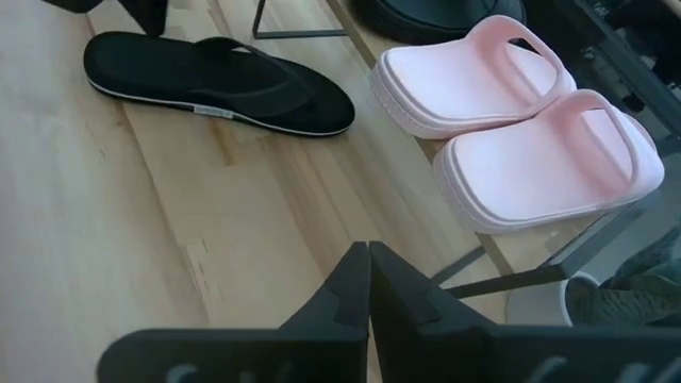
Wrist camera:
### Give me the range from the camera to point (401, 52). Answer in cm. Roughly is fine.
27 centimeters

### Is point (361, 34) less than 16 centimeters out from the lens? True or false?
false

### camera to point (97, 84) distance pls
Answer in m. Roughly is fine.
0.33 meters

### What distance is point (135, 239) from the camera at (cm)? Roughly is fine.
29 centimeters

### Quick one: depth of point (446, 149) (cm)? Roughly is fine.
25 centimeters

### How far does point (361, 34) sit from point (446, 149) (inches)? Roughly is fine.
5 inches

